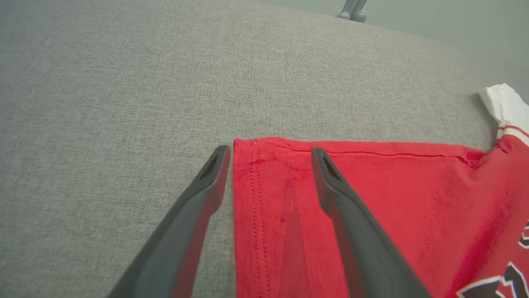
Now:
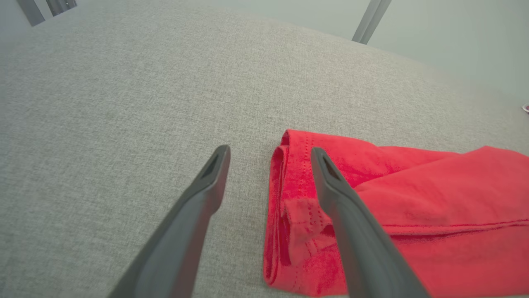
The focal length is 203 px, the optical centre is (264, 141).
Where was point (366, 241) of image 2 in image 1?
on the gripper
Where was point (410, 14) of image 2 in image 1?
out of view
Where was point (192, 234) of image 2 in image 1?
on the gripper
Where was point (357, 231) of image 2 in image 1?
on the gripper
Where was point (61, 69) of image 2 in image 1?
out of view
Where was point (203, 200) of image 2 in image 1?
on the gripper
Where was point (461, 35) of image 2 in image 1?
out of view
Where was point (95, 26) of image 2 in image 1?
out of view
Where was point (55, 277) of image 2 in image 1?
out of view
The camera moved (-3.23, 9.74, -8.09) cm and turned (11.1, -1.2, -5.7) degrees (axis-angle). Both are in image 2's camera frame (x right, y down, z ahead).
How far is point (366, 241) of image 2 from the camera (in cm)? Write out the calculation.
In image 1: it moves with the camera, so can't triangulate
Depth by eye ≈ 6.0 cm
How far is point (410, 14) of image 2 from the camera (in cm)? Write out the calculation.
In image 1: out of view, so can't triangulate
Depth by eye ≈ 60.4 cm
